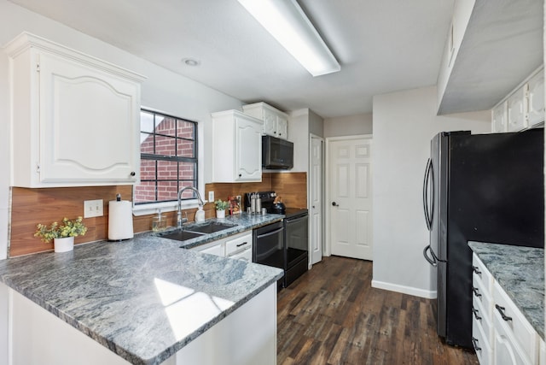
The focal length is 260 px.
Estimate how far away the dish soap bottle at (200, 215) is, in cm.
280.1
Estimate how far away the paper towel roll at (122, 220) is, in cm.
198.3
